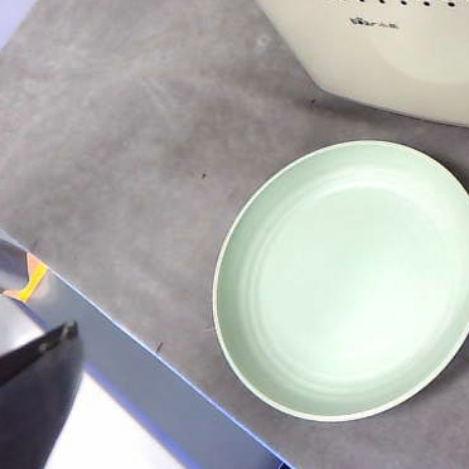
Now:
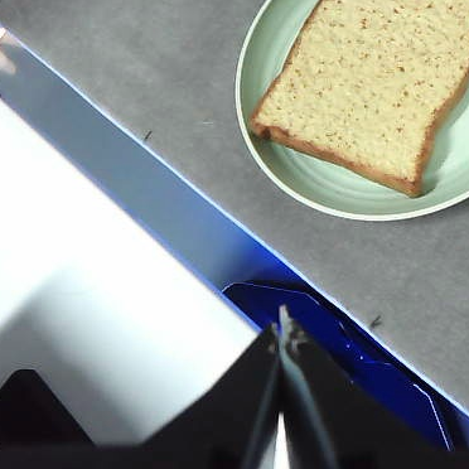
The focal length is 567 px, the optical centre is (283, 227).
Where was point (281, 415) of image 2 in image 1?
on the gripper
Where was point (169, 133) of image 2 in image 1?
[177, 342]
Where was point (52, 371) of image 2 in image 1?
out of view
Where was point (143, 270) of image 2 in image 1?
out of view
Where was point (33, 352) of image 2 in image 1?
out of view
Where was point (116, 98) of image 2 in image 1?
[132, 315]
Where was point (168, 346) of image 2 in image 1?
out of view
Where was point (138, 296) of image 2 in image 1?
out of view
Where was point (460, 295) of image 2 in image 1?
out of view
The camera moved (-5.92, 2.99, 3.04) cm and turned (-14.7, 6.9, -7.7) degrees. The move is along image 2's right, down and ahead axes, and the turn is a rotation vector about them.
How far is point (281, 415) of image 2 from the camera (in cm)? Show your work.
In image 1: it moves with the camera, so can't triangulate
Depth ≈ 11.9 cm
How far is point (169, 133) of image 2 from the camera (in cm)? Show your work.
In image 1: (177, 342)
Lens distortion: small
With the camera's turn undone = (177, 342) rotated by (14.7, -6.9, 7.7) degrees = (101, 176)
Shift in x = 101 − 169 = -68 px
Pixels from centre = 101 − 283 = -182 px
Depth = (focal length × move right − pixels from centre × move ahead) ÷ shift = (567 × (-5.92) − (-182) × 3.04) ÷ (-68) = (-3356.64 − (-553.28)) ÷ (-68) = -2803.36 ÷ (-68) = 41.2 cm
